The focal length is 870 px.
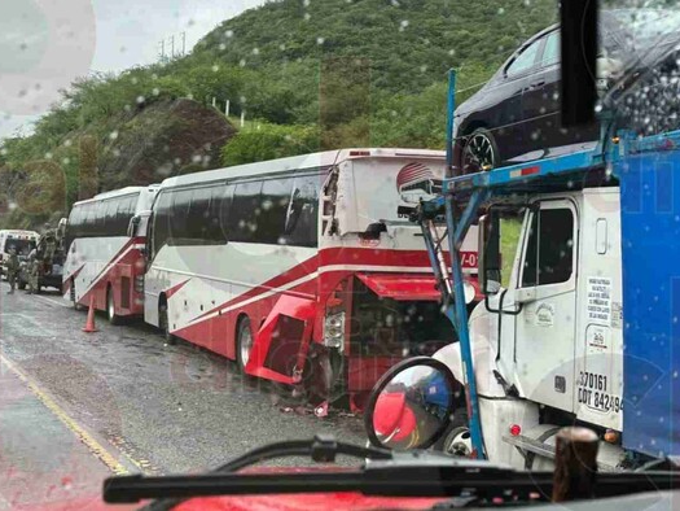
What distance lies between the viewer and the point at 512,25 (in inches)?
608

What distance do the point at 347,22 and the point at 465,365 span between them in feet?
102

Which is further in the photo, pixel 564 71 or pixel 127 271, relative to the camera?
pixel 127 271

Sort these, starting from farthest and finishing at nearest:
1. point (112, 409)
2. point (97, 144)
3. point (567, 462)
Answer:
point (97, 144) → point (112, 409) → point (567, 462)

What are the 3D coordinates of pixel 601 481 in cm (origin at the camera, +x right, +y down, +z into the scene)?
(56, 48, 186)

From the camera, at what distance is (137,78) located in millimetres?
43231

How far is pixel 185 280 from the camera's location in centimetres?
1545

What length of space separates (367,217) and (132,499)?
28.3ft

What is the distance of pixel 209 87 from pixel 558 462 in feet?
131

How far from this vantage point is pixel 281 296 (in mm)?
11143

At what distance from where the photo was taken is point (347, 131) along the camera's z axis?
94.4ft

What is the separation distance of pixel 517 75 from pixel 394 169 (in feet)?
10.0

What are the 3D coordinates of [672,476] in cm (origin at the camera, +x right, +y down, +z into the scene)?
(76, 50, 198)

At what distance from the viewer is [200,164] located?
38606 mm

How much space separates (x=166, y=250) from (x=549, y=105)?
1141cm

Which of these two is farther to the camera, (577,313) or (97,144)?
(97,144)

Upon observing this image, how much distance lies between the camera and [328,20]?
120ft

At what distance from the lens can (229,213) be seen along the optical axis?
1324 cm

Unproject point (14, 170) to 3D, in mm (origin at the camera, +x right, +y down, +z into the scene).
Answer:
(-17270, -4507, 45922)

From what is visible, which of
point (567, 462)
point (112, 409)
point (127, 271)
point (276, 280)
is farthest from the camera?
point (127, 271)

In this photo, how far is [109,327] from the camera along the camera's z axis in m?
19.5

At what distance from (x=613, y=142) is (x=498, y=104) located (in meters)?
3.13

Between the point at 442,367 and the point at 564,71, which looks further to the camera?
the point at 442,367
